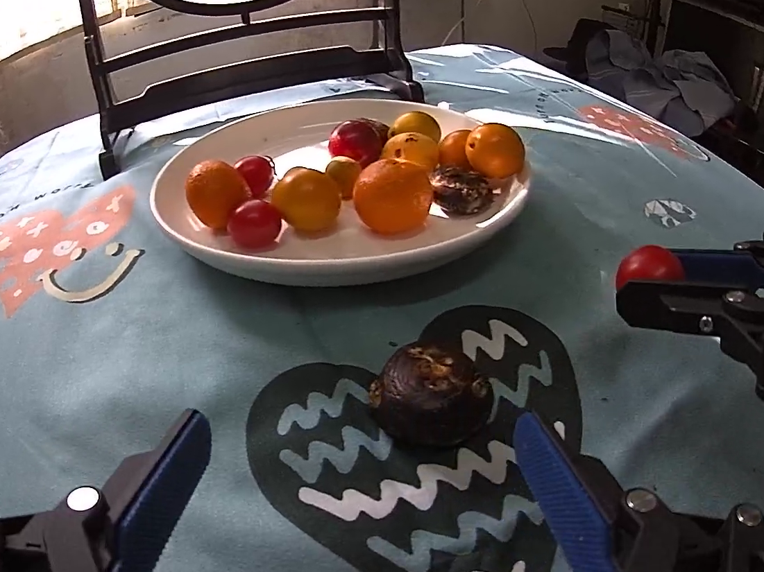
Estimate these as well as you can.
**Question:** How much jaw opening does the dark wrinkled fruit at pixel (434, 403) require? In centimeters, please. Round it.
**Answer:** 5

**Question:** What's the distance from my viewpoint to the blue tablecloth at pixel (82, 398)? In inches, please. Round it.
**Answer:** 7

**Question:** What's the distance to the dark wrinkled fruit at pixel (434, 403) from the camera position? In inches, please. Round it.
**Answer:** 6

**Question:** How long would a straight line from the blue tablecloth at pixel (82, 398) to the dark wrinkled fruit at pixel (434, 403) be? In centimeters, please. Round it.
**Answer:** 16

